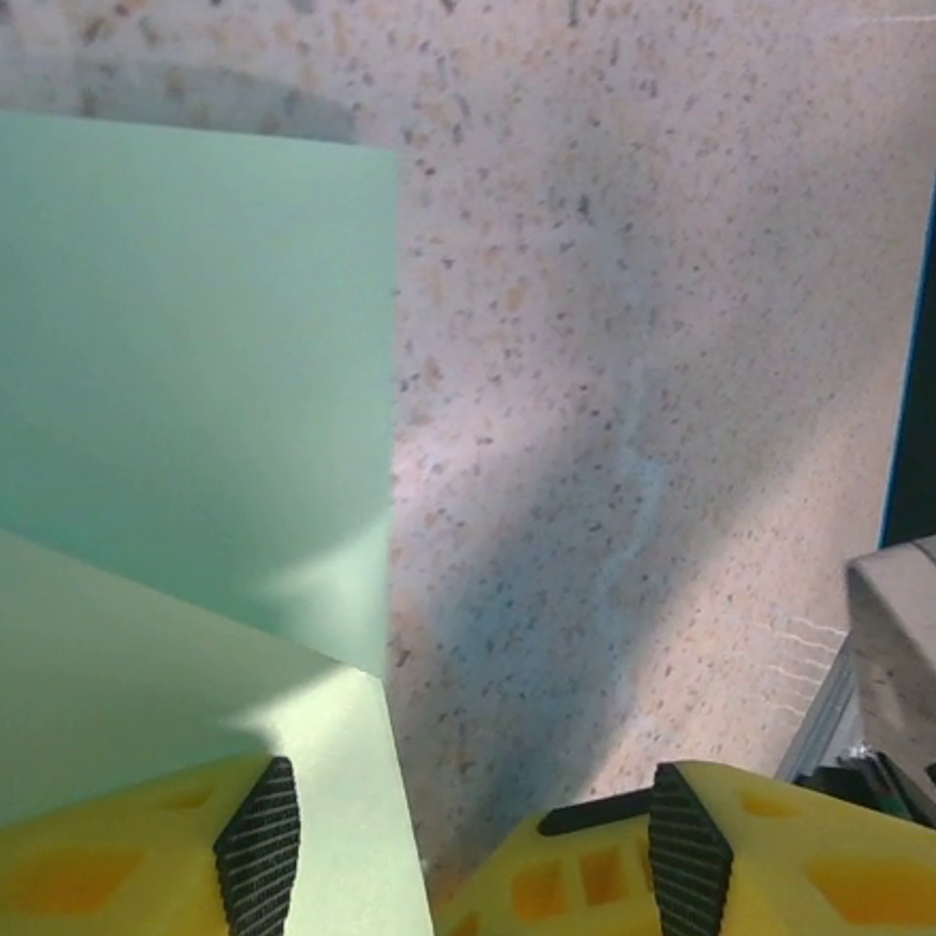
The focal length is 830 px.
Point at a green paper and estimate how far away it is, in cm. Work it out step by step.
Pixel: (105, 337)
Edge pixels: (64, 550), (109, 124)
Size in the image = √((109 - 64)² + (550 - 124)²) = 428 px
Actual size ≈ 4.1 cm
Distance from the camera = focal length · actual size / size in the image = 830 · 4.1 / 428 = 8.0 cm
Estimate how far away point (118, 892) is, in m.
0.061
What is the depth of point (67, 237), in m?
0.077
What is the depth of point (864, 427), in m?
0.423
